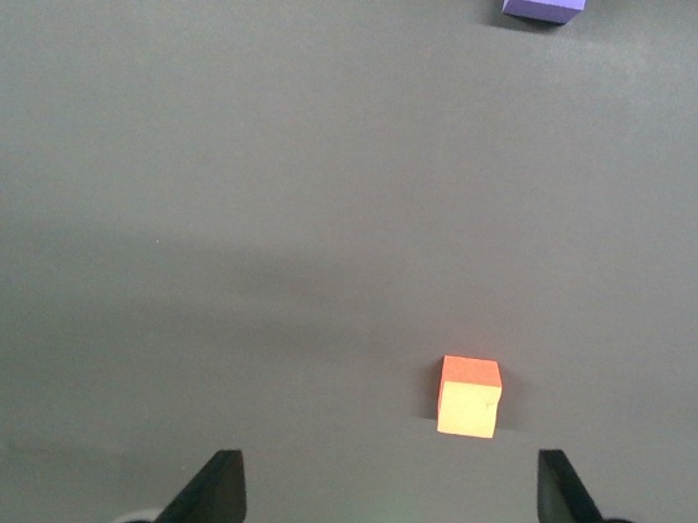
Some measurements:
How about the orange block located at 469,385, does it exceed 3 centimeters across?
yes

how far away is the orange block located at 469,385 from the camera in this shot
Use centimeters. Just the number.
51.9

